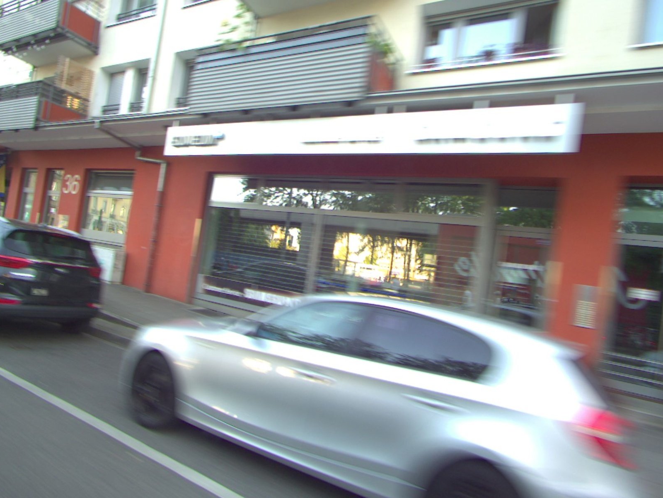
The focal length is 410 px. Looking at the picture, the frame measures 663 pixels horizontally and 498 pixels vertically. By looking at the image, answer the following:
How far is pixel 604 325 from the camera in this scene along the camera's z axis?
5.87m

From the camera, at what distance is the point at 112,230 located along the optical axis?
44.2 feet

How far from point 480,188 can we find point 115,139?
8828mm

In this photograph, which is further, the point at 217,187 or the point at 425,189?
the point at 217,187

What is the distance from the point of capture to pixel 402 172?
750 cm

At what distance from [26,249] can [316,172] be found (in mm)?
5024

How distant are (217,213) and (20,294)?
532 cm

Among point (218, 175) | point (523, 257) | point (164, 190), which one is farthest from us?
point (523, 257)

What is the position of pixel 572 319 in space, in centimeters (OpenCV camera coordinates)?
(351, 99, 608)

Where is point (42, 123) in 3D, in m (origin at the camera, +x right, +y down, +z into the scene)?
(-8.15, -3.39, 11.32)

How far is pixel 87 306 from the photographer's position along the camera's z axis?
19.5ft

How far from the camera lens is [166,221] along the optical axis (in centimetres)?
1027

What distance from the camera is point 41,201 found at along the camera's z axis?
13283 mm

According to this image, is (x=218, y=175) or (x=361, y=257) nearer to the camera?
(x=361, y=257)

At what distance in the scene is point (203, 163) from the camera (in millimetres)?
9872

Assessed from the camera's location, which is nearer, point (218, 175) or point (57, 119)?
point (218, 175)

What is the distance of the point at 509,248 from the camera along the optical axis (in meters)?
11.7

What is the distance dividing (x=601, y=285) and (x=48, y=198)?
15400 mm

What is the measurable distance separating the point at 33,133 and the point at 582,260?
45.7 ft

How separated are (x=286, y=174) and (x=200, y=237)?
2.75 m

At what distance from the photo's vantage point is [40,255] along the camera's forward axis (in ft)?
17.7

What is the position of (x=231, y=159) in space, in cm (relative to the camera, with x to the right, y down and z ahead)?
(-233, -198, 942)

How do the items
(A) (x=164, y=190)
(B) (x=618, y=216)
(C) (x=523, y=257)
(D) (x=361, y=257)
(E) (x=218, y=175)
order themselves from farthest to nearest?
(C) (x=523, y=257) > (A) (x=164, y=190) > (E) (x=218, y=175) > (D) (x=361, y=257) > (B) (x=618, y=216)
